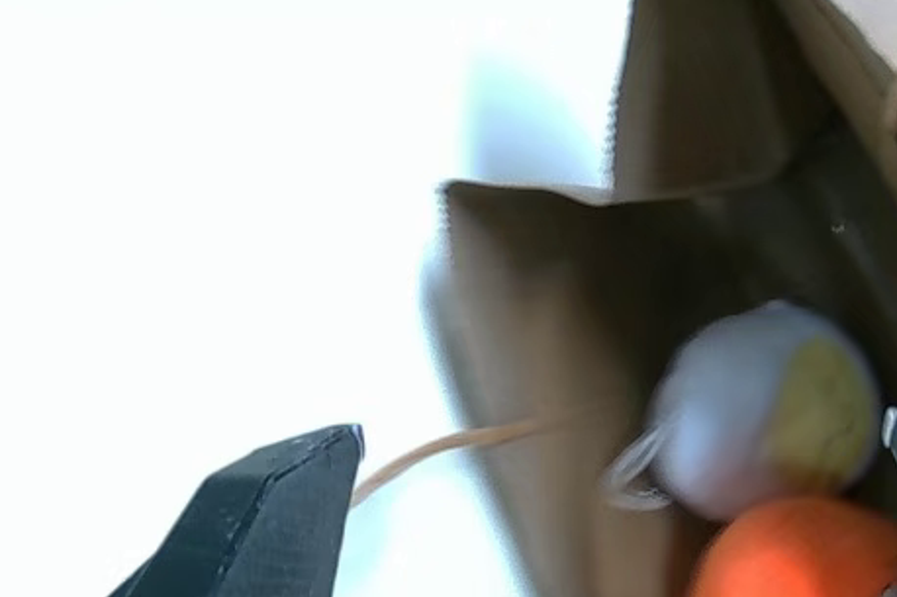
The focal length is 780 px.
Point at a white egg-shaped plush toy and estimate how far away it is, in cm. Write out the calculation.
Position in the image: (766, 406)
Endpoints: (636, 440), (873, 379)
Span in pixels = √((873 − 636)² + (440 − 379)²) = 245 px
True span ≈ 6.9 cm
Depth = focal length × true span / span in pixels = 780 × 6.9 / 245 = 22.0 cm
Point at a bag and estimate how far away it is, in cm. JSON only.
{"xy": [756, 136], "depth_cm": 22.1}
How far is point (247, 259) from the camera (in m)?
0.193
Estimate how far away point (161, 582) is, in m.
0.064
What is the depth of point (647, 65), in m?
0.200
